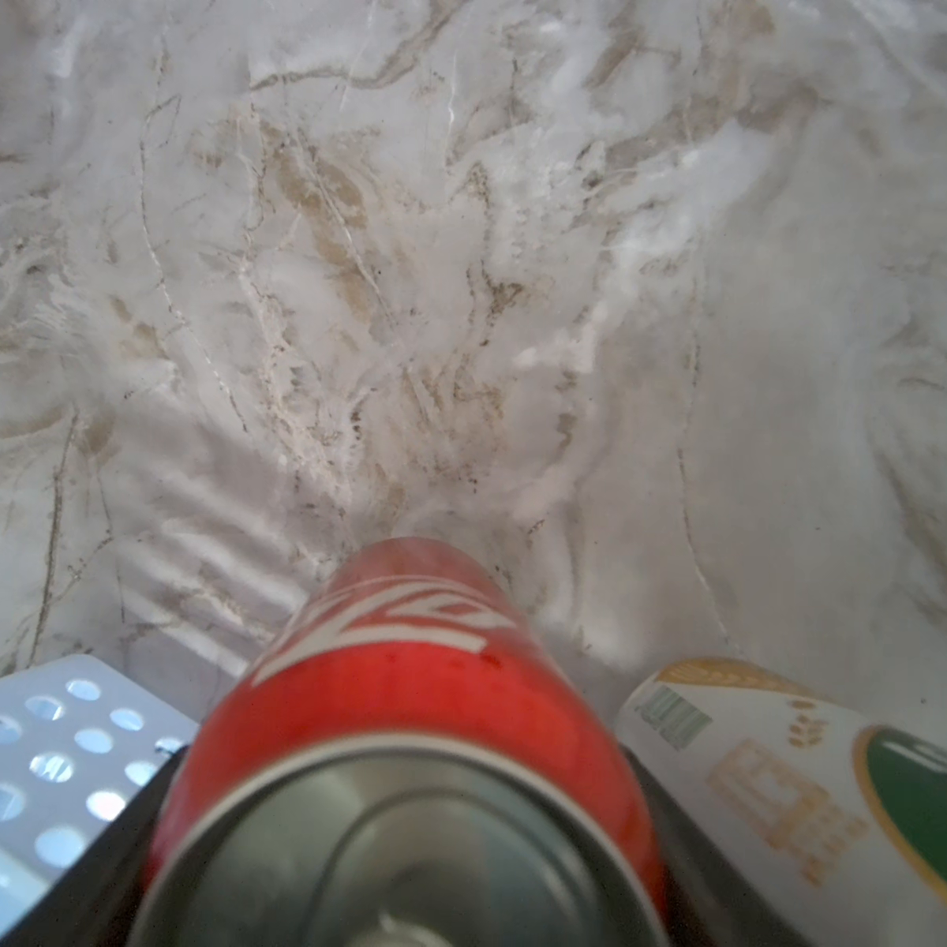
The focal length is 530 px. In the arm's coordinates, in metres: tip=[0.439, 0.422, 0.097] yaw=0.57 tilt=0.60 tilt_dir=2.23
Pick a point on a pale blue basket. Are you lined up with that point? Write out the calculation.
Pale blue basket: pixel (54, 741)
Spot straight below the gripper: (421, 677)
Offset right in the image ≈ -0.082 m
Offset up in the image ≈ -0.003 m
Image right, in the arm's axes = (cos(yaw), sin(yaw)) = (cos(0.57), sin(0.57)) = (0.842, 0.540)
Image up, in the arm's axes = (-sin(yaw), cos(yaw)) = (-0.540, 0.842)
Move = offset right · image right + offset up · image up = -0.082 · (0.842, 0.540) + (-0.003) · (-0.540, 0.842) = (-0.067, -0.047) m
Goal = tip + move = (0.439, 0.422) + (-0.067, -0.047) = (0.372, 0.375) m
Length of the move = √((-0.067)² + (-0.047)²) = 0.082 m
Lined up (within 0.02 m)? 0.082 ≥ 0.02, so no
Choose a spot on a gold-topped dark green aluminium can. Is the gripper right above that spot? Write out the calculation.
Gold-topped dark green aluminium can: pixel (875, 840)
Spot straight below the gripper: (421, 677)
Offset right in the image ≈ 0.069 m
Offset up in the image ≈ -0.002 m
Image right, in the arm's axes = (cos(yaw), sin(yaw)) = (cos(0.57), sin(0.57)) = (0.842, 0.540)
Image up, in the arm's axes = (-sin(yaw), cos(yaw)) = (-0.540, 0.842)
Move = offset right · image right + offset up · image up = 0.069 · (0.842, 0.540) + (-0.002) · (-0.540, 0.842) = (0.059, 0.036) m
Goal = tip + move = (0.439, 0.422) + (0.059, 0.036) = (0.498, 0.458) m
Length of the move = √(0.059² + 0.036²) = 0.069 m
Lined up (within 0.02 m)? 0.069 ≥ 0.02, so no
